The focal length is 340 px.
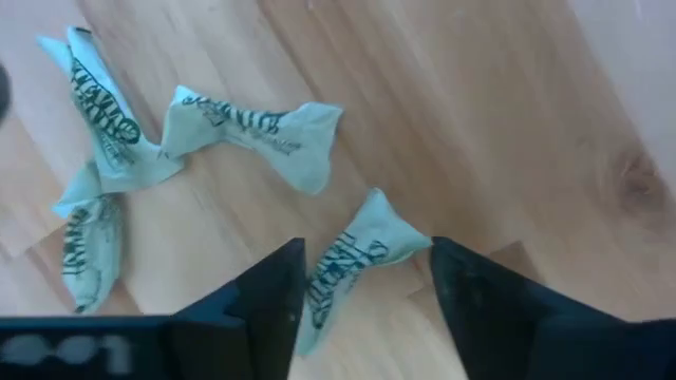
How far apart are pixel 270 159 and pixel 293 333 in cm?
5.1

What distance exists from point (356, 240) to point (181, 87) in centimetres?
7.5

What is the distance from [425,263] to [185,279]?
3.40 inches

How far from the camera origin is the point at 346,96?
11.0 cm

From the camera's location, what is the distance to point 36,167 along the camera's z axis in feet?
0.42

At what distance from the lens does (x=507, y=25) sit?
10.2 cm

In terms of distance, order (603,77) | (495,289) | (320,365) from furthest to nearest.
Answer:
(320,365) → (603,77) → (495,289)

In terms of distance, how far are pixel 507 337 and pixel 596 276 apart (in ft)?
0.20

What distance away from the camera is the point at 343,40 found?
0.355 feet

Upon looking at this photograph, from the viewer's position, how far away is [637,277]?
0.344 feet

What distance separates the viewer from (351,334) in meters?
0.12

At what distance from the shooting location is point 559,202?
0.10 metres

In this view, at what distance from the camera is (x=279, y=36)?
11.1 centimetres

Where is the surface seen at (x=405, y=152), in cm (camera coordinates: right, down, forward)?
(2.1, -1.3, 11.0)

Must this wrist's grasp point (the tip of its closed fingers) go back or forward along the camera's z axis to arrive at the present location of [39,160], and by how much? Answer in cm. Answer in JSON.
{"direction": "forward", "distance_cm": 1.8}

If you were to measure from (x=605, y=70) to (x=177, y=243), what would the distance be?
0.15 meters

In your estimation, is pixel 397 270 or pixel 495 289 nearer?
pixel 495 289

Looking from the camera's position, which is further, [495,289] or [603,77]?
[603,77]

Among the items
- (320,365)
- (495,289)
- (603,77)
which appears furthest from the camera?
(320,365)

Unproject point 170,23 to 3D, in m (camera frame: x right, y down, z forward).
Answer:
(-0.058, -0.058, 0.115)

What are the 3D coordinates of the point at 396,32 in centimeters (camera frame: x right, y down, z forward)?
(1.8, -5.0, 10.6)

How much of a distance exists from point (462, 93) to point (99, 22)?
12.6 centimetres

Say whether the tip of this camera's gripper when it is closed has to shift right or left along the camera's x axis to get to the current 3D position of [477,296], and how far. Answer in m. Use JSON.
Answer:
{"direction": "right", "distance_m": 0.021}

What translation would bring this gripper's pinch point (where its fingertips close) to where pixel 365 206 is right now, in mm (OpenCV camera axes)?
(-2, -15, 0)

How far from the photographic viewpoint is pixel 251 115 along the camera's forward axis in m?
0.10

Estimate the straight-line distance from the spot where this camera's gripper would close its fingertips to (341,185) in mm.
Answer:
24

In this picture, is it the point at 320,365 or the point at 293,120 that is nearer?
the point at 293,120
